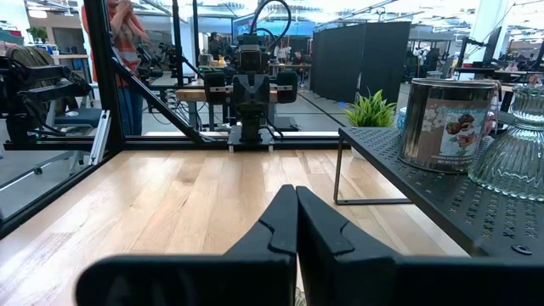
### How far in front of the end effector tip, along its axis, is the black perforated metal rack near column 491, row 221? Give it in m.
0.074m more.

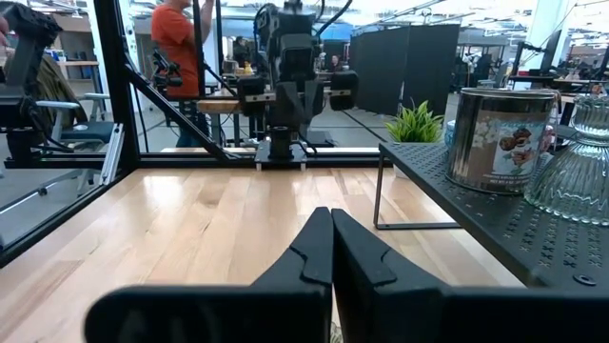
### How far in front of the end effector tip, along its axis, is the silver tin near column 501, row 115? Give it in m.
0.166m more.

